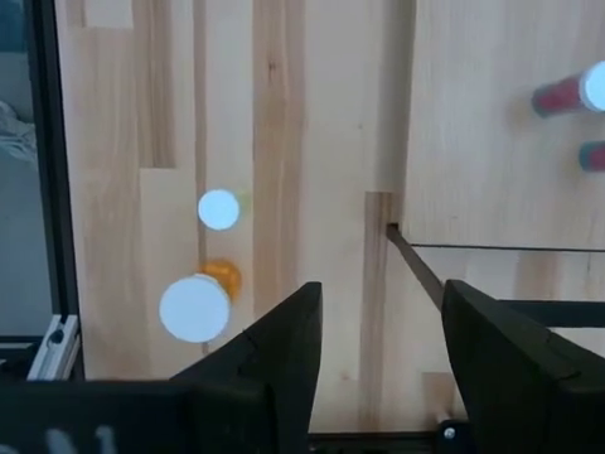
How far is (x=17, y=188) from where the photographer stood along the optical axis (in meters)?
1.178

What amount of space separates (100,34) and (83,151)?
87mm

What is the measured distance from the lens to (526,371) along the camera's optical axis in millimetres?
63

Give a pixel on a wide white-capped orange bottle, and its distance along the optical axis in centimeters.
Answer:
[195,307], 27.7 centimeters

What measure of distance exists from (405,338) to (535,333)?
0.289m

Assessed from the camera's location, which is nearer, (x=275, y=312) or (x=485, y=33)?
(x=275, y=312)

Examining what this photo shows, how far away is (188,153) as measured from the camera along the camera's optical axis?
0.327m

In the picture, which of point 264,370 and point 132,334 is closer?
point 264,370

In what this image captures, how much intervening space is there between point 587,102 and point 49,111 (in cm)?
36.5

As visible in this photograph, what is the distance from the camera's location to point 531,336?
0.226 feet

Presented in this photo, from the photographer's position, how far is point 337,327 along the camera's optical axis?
34.6cm

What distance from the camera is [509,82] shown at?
264mm

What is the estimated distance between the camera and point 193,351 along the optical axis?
355mm

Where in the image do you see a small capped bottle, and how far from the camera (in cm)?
(217, 209), 27.0 cm

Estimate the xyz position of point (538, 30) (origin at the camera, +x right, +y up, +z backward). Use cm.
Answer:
(15.8, 13.2, -25.8)

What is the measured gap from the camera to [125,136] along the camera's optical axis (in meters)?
0.327

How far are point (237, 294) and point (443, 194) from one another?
178 mm

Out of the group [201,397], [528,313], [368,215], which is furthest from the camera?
[368,215]

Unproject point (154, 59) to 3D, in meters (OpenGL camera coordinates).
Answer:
(-0.109, 0.124, -0.316)
